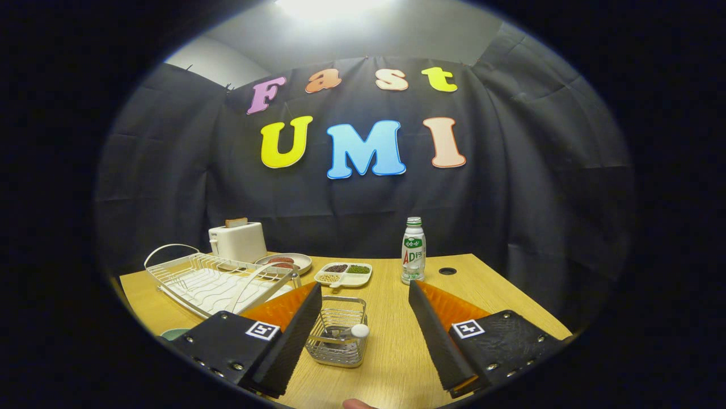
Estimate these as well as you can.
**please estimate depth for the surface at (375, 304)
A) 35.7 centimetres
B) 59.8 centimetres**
A

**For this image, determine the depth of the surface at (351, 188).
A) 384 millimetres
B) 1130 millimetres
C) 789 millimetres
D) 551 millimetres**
C

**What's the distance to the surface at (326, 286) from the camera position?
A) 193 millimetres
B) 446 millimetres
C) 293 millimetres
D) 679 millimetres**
B

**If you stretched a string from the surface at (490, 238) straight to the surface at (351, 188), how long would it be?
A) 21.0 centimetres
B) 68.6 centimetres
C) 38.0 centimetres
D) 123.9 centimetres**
B

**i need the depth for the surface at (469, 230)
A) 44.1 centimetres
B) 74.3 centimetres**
B

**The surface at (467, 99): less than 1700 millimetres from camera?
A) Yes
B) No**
A

